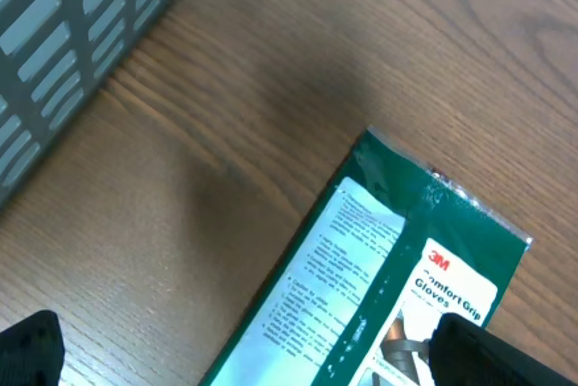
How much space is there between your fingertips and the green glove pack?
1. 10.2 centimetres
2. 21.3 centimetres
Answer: 2
